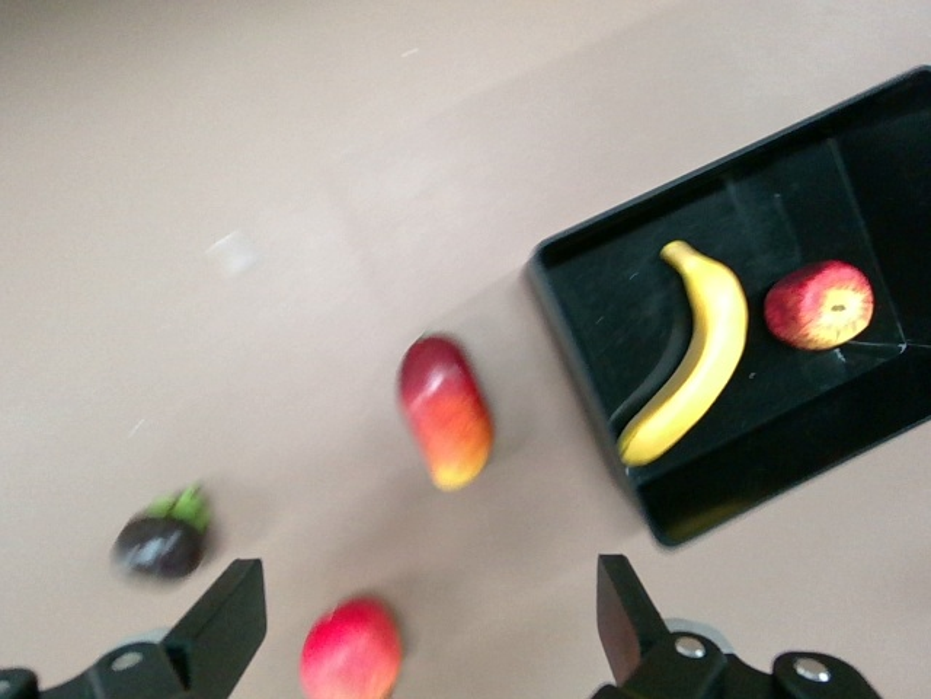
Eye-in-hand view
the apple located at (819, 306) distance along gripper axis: 28.6 cm.
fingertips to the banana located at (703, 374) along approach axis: 29.5 cm.
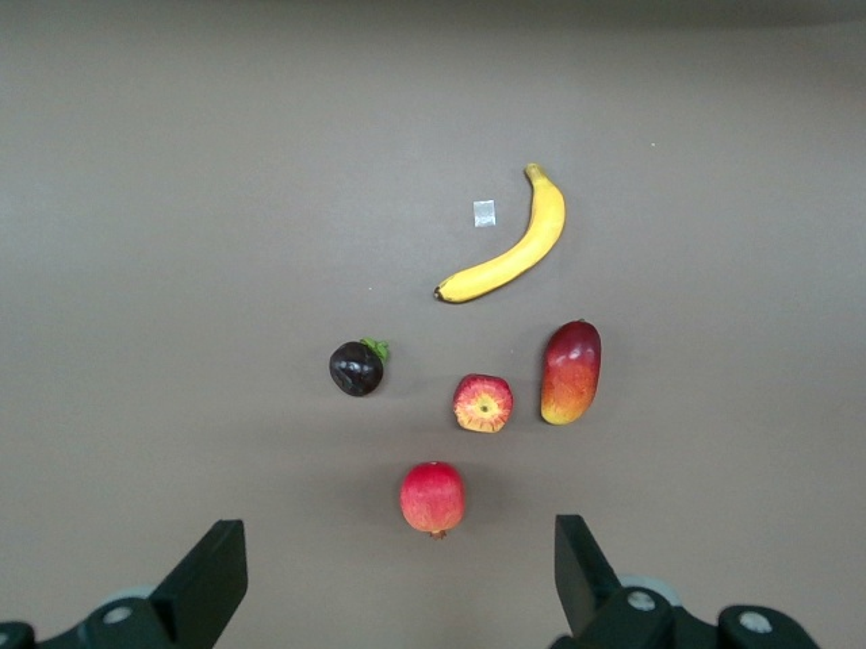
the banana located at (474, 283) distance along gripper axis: 43.3 cm.
